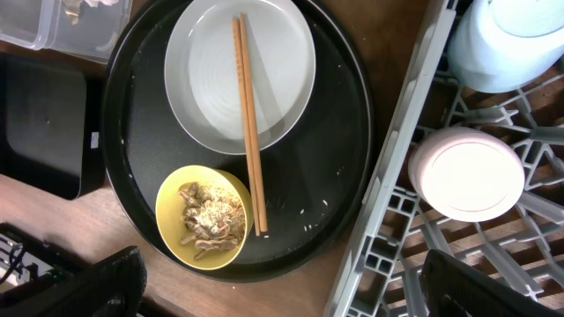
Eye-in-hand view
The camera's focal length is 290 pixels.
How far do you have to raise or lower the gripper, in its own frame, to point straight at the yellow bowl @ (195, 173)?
8.3 cm down.
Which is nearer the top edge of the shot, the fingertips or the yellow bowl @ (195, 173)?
The yellow bowl @ (195, 173).
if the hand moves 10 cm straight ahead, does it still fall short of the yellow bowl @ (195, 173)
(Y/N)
Y.
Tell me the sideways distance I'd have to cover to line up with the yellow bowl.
10.0 cm left.
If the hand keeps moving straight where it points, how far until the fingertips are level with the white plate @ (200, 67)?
Approx. 29.2 cm.
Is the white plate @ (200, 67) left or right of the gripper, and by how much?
9.9 cm left.
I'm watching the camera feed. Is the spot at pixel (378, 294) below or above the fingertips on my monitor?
Below.
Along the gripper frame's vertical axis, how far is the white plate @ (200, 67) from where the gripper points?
2.7 cm up.
